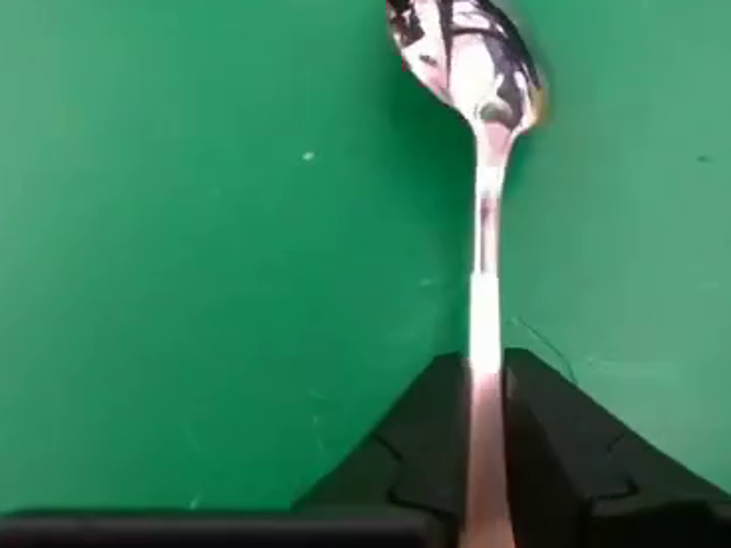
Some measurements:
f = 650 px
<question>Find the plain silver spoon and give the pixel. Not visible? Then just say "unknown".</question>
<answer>(465, 52)</answer>
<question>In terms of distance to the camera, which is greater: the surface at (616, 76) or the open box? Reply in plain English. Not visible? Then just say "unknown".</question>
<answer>unknown</answer>
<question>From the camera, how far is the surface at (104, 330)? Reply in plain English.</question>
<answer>Looks like 4.6 inches.</answer>
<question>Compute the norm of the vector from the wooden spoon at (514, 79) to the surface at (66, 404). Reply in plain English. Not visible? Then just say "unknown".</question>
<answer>unknown</answer>
